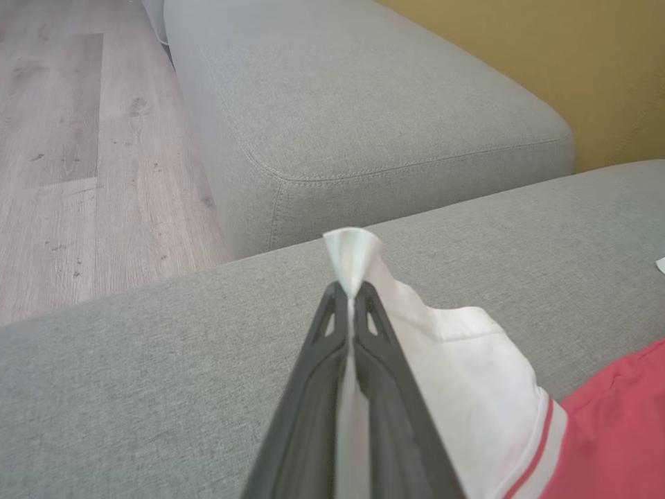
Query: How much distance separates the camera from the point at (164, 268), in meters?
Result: About 0.697 meters.
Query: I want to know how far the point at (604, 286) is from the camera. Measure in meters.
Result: About 0.233 meters.
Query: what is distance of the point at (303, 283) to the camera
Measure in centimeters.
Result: About 23.5 centimeters.
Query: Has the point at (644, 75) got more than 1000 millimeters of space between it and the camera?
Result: No.
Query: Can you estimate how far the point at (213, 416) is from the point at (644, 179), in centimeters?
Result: About 51.6 centimeters.
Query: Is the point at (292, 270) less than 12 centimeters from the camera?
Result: No.
